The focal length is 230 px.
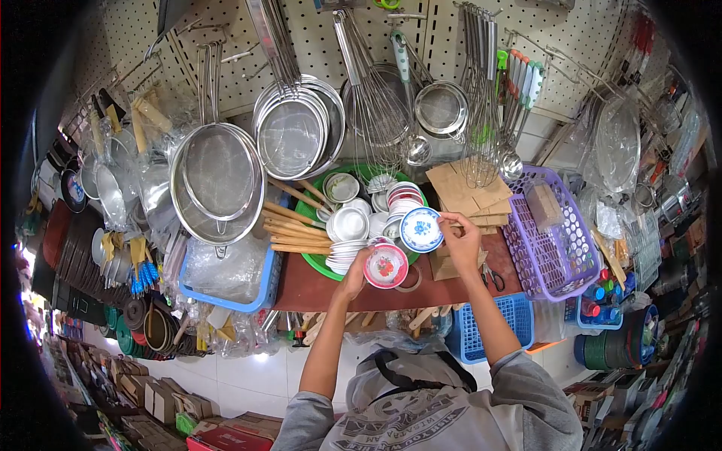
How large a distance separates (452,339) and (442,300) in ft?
1.588

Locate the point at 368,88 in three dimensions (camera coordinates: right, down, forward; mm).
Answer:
(-4, -277, 403)

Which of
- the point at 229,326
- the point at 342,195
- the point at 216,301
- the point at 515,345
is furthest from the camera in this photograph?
the point at 229,326

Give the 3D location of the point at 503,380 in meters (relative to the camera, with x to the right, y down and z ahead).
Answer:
(0.228, 0.263, 0.283)

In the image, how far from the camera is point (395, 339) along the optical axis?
90.3 cm

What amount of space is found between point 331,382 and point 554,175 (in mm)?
965

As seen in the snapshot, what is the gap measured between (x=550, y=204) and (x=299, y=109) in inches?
31.95

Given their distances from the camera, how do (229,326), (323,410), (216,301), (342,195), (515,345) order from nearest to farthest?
(323,410), (515,345), (216,301), (342,195), (229,326)

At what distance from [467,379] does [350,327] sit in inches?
27.36

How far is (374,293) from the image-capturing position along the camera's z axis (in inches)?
24.33

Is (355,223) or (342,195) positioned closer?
(355,223)

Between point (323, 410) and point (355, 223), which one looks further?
point (355, 223)

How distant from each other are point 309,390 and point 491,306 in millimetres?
376

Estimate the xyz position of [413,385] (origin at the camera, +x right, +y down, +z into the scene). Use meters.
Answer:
(0.080, 0.292, 0.350)

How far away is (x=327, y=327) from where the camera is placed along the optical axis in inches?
15.87

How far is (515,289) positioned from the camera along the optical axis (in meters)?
0.603

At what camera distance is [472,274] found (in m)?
0.390

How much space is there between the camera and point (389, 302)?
0.609 m

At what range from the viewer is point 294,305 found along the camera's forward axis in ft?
2.007

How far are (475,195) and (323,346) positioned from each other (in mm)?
499

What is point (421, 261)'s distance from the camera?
66.1cm

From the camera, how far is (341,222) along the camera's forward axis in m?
0.524

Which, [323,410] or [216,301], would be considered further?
[216,301]
